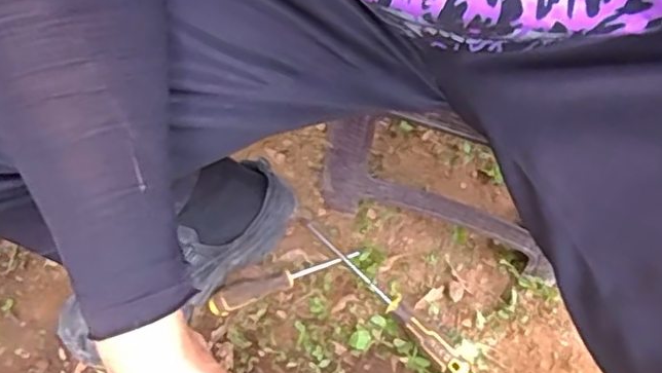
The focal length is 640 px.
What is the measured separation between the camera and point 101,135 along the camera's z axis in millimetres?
308

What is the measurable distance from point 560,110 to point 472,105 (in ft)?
0.204

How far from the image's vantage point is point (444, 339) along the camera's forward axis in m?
0.725

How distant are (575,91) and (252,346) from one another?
485 mm

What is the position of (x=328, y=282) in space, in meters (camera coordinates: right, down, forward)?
(-0.003, 0.111, 0.753)

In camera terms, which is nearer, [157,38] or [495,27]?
[495,27]

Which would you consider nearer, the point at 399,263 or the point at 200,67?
the point at 200,67

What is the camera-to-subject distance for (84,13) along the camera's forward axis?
30.3cm

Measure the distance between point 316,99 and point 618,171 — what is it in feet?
0.648

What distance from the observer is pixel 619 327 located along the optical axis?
0.358 metres

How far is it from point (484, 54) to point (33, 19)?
248 millimetres

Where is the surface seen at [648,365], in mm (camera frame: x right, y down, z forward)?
(164, 93, 339)

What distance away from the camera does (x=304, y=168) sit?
81.3 centimetres

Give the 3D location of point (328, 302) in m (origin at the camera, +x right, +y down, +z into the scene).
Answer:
(-0.003, 0.133, 0.741)

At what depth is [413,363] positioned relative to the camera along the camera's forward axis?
2.319 feet

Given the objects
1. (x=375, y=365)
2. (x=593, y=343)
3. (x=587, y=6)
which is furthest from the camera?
(x=375, y=365)

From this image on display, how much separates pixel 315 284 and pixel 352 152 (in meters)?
0.172

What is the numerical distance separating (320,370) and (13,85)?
1.651 ft

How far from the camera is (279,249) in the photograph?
30.49 inches

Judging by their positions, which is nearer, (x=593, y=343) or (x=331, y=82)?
(x=593, y=343)

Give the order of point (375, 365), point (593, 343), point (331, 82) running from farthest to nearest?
1. point (375, 365)
2. point (331, 82)
3. point (593, 343)

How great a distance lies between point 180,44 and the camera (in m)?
0.386

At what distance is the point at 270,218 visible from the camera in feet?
2.453
